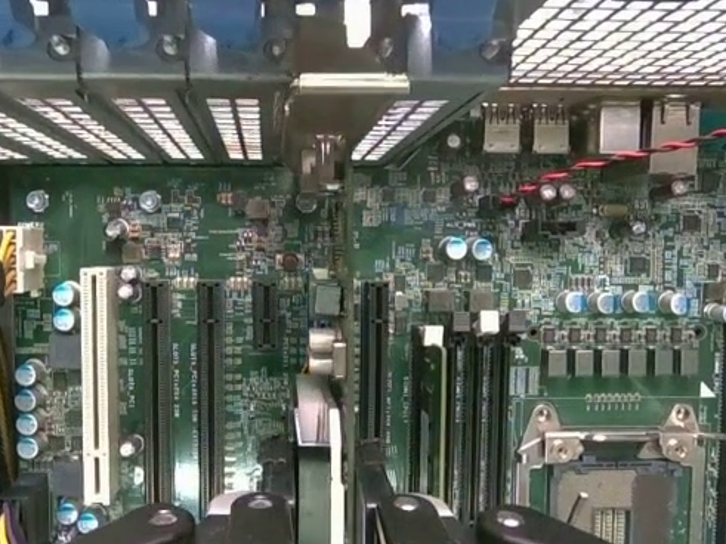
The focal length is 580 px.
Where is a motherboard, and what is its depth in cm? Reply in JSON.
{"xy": [521, 336], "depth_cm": 22.4}
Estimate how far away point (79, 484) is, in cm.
21.7
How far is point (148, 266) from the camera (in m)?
0.219
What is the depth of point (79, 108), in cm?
13.1
